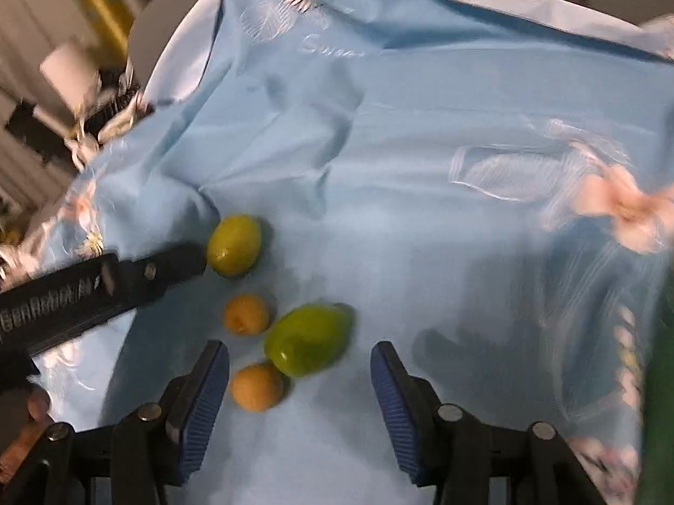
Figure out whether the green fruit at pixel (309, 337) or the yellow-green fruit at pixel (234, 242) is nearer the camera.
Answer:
The green fruit.
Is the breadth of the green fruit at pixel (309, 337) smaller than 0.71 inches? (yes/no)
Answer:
No.
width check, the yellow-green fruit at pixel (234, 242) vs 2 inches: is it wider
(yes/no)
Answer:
No.
